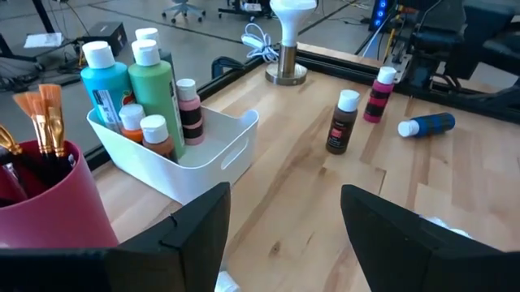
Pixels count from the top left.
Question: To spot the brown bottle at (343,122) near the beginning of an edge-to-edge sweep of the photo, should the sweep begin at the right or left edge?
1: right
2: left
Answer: 1: right

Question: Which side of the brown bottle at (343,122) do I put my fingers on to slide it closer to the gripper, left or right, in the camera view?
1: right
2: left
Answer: 1: right

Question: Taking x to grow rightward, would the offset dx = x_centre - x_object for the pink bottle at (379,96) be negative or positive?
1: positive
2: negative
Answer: 2: negative

